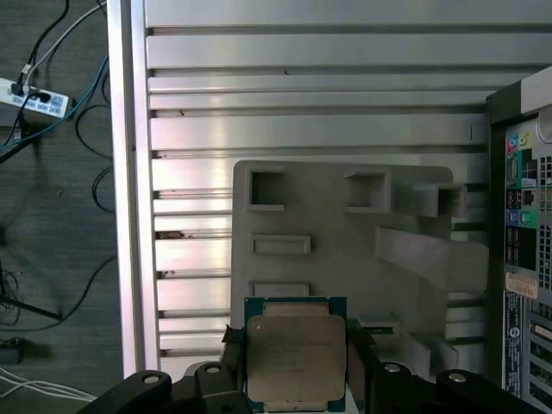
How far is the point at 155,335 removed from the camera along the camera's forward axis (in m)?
0.34

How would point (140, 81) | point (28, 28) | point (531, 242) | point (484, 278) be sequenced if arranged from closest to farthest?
point (484, 278) < point (531, 242) < point (140, 81) < point (28, 28)

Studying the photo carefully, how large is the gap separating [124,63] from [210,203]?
0.515 ft

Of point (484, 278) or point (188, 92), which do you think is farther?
point (188, 92)

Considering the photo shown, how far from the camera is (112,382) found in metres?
1.17

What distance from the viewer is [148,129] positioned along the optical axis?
1.088 feet

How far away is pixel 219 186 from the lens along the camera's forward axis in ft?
1.10

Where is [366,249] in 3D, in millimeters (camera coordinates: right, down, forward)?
(91, 37, 336)

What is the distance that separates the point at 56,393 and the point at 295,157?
4.350 ft

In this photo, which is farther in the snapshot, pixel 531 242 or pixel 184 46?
pixel 184 46

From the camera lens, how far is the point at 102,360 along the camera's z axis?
1161 mm

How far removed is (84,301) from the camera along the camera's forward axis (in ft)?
3.75

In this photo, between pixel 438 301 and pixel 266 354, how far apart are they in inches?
10.27

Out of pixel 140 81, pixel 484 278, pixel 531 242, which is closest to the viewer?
pixel 484 278

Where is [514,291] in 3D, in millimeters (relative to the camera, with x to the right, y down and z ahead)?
(225, 75, 317)

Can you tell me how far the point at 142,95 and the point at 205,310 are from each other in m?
0.22

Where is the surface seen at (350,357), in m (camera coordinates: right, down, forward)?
(0.031, 0.060, 0.140)

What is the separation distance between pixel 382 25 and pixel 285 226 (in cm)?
22.0

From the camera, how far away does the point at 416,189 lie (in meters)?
0.33

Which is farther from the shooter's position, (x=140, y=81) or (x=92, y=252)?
(x=92, y=252)

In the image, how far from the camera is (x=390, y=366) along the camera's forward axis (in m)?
0.12

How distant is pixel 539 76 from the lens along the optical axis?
26.6 cm

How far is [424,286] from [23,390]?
55.66 inches
